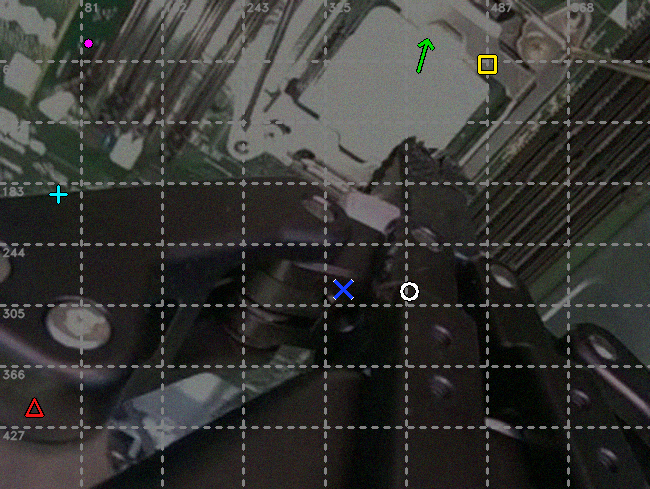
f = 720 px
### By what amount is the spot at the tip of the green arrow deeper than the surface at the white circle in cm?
10.3 centimetres

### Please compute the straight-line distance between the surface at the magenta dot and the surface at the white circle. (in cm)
14.2 centimetres

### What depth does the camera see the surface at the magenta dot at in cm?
20.1 centimetres

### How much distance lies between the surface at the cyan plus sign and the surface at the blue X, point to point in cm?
4.5 centimetres

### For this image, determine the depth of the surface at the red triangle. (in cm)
6.7 centimetres

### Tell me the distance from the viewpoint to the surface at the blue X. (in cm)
11.2 centimetres

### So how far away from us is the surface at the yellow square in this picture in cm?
20.2 centimetres

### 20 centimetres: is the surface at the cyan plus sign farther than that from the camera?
no

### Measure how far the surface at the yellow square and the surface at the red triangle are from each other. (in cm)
16.7 centimetres

